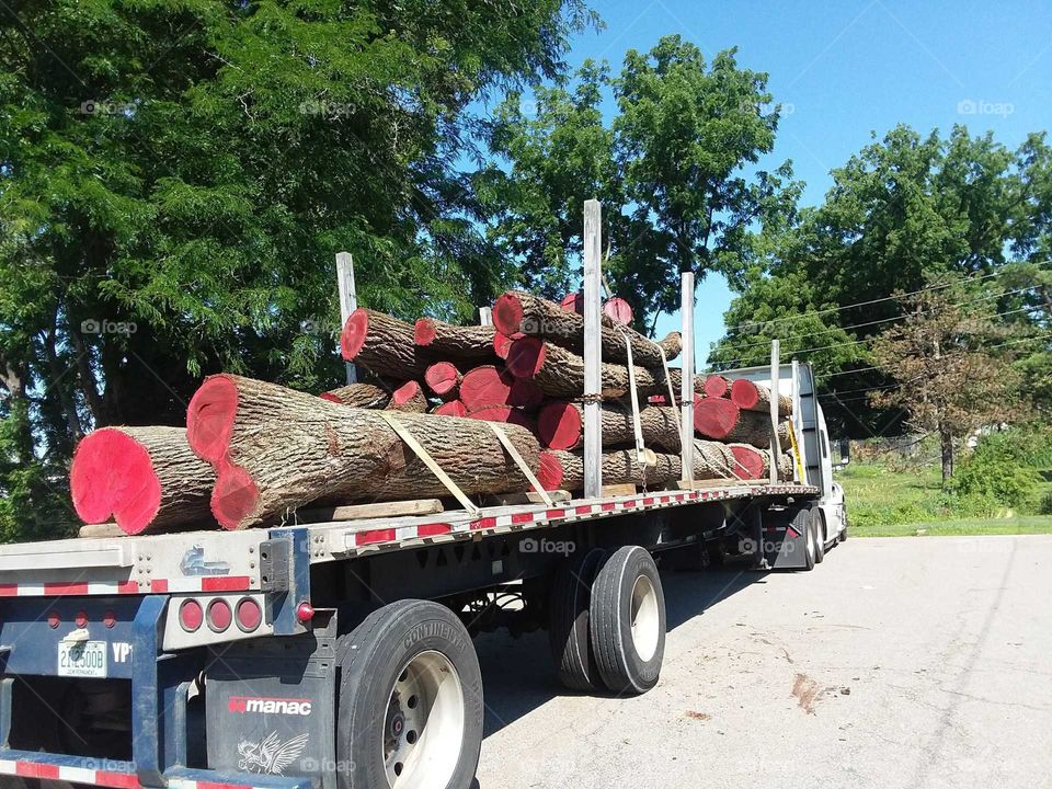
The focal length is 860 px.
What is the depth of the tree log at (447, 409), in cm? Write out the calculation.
Edges: (432, 410), (466, 412)
True size ≈ 26.5 cm
Size in the image = √((466 − 432)² + (412 − 410)²) = 34 px
Depth = focal length × true size / size in the image = 860 × 26.5 / 34 = 670.3 cm
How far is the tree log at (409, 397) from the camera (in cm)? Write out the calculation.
Edges: (385, 408), (428, 408)
True size ≈ 33.4 cm
Size in the image = 428 − 385 = 43 px
Depth = focal length × true size / size in the image = 860 × 33.4 / 43 = 668.0 cm
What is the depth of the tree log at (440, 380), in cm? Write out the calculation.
Edges: (445, 361), (445, 400)
True size ≈ 30.4 cm
Size in the image = 400 − 361 = 39 px
Depth = focal length × true size / size in the image = 860 × 30.4 / 39 = 670.4 cm
